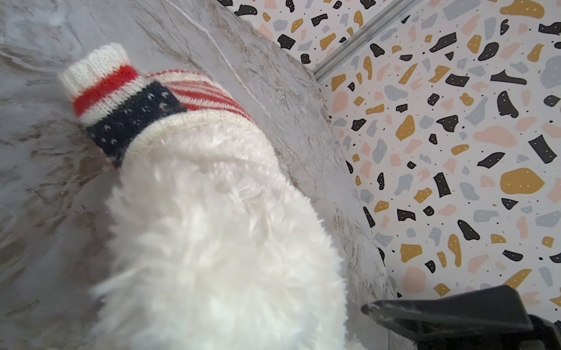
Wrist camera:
Query: Check which of point (339, 42) and point (555, 129) is farther from the camera.
Result: point (339, 42)
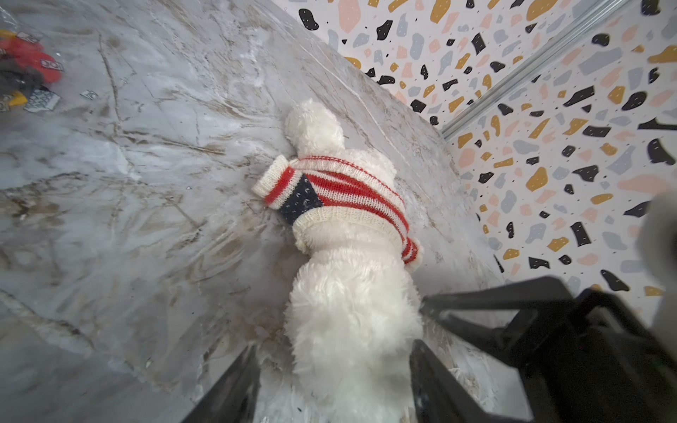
Query: Check which of point (251, 171) and point (552, 79) is farther from the camera.
Result: point (552, 79)
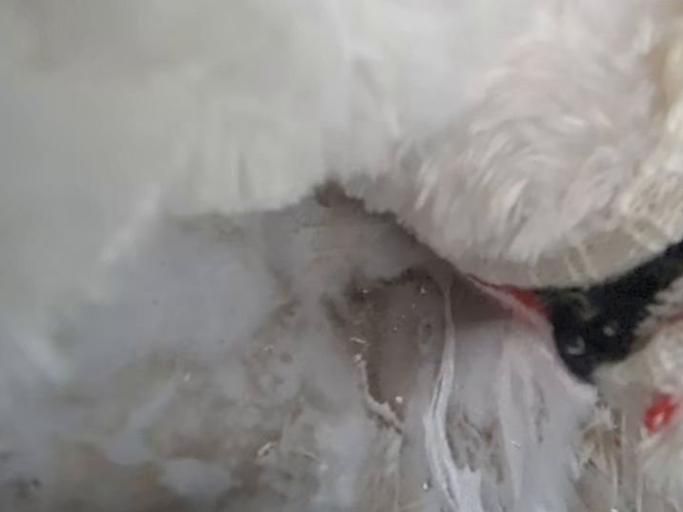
Query: Check which of point (621, 223) and point (595, 406) is farther from the camera.
Result: point (595, 406)
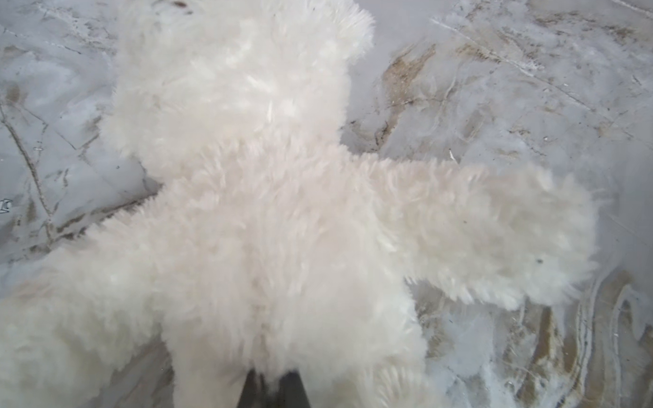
Query: Check which of point (85, 393) and point (415, 126) is farther from the camera.
Result: point (415, 126)
